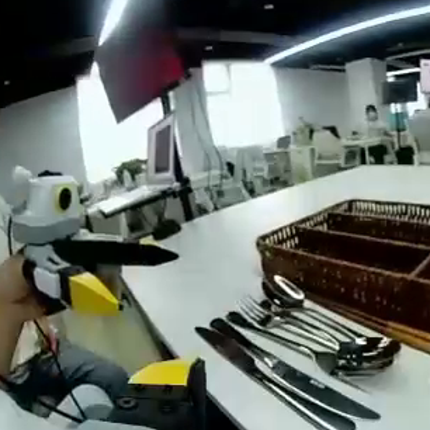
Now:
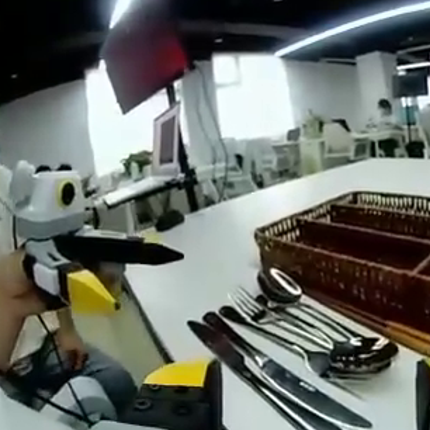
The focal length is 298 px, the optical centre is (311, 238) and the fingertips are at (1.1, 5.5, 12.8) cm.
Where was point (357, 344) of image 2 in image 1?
[362, 344]
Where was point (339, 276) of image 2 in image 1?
[341, 281]
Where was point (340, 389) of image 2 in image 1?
[348, 386]
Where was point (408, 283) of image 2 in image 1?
[406, 286]
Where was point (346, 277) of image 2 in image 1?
[347, 282]
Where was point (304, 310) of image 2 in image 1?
[308, 313]
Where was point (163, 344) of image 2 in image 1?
[171, 350]
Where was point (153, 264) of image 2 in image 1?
[151, 265]
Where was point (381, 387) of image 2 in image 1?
[385, 382]
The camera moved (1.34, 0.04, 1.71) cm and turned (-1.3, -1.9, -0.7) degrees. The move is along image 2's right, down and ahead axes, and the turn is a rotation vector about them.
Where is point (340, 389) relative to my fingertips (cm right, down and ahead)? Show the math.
In image 1: (348, 386)
Lens distortion: noticeable, but triangulation still works here
Without the rotation = (348, 386) rotated by (1.3, 1.9, 0.7) degrees = (356, 379)
Disparity in x = 356 - 340 = 16 px
Pixels from centre = 356 - 311 = 45 px
Depth = (focal length · move right - pixels from centre · move ahead) / disparity = (298 · 1.34 - 45 · 1.71) / 16 = (399.32 - 76.95) / 16 = 322.37 / 16 = 20.1 cm
Right of the camera ≈ 2.2 cm
Down from the camera ≈ 11.3 cm
From the fingertips = (right, down, depth) - fingertips = (2.2, 11.3, 20.1) - (1.1, 5.5, 12.8) = (1.1, 5.8, 7.3) cm
Between the fingers? no
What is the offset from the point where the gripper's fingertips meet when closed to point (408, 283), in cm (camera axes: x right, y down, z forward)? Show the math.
In image 1: (406, 286)
Lens distortion: small
Without the rotation = (406, 286) rotated by (1.3, 1.9, 0.7) degrees = (416, 281)
Disparity in x = 416 - 408 = 8 px, too small to triangulate
Depth by eye ≈ 25.6 cm
Right of the camera ≈ 8.6 cm
Down from the camera ≈ 4.0 cm
From the fingertips = (right, down, depth) - fingertips = (8.6, 4.0, 25.6) - (1.1, 5.5, 12.8) = (7.5, -1.5, 12.8) cm
Between the fingers? no
